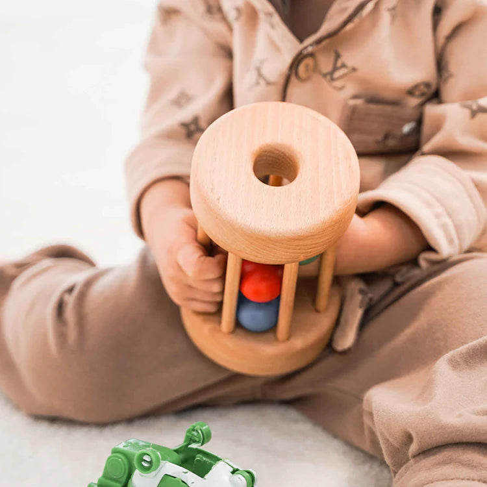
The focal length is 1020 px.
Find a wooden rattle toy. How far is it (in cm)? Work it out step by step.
Pixel: (271, 232)
Opposite edges: (263, 374), (280, 102)
Span in the image = √((280 − 263)² + (374 − 102)²) = 273 px
Physical span ≈ 12.7 cm
Depth = focal length × physical span ÷ span in the image = 1020 × 12.7 ÷ 273 = 47.5 cm
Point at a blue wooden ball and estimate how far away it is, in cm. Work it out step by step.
Pixel: (257, 313)
Opposite edges: (237, 312), (277, 315)
Span in the image = √((277 − 237)² + (315 − 312)²) = 40 px
Physical span ≈ 2.1 cm
Depth = focal length × physical span ÷ span in the image = 1020 × 2.1 ÷ 40 = 53.5 cm
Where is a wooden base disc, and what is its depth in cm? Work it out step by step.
Pixel: (265, 343)
Opposite edges: (199, 348), (333, 326)
Span in the image = √((333 − 199)² + (348 − 326)²) = 136 px
Physical span ≈ 7.2 cm
Depth = focal length × physical span ÷ span in the image = 1020 × 7.2 ÷ 136 = 54.0 cm
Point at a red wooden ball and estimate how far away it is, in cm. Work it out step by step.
Pixel: (262, 284)
Opposite edges: (241, 293), (281, 274)
Span in the image = √((281 − 241)² + (293 − 274)²) = 44 px
Physical span ≈ 2.2 cm
Depth = focal length × physical span ÷ span in the image = 1020 × 2.2 ÷ 44 = 51.0 cm
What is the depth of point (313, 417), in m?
0.592
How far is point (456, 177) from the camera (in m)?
0.568
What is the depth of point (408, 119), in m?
0.608
